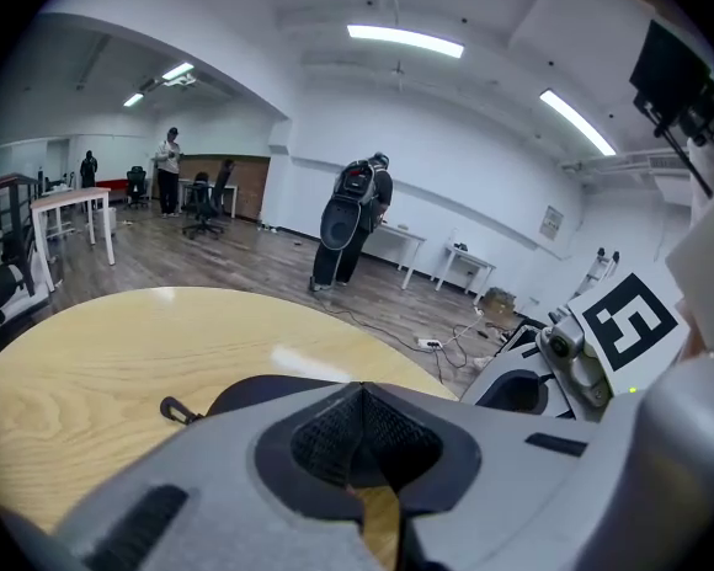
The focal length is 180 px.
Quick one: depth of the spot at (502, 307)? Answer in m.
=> 2.86m
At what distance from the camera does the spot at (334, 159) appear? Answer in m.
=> 2.97m
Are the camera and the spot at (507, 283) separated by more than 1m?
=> yep
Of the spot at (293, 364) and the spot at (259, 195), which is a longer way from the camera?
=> the spot at (259, 195)
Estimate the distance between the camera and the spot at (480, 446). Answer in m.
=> 0.04m
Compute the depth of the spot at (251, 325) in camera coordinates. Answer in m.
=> 0.21m
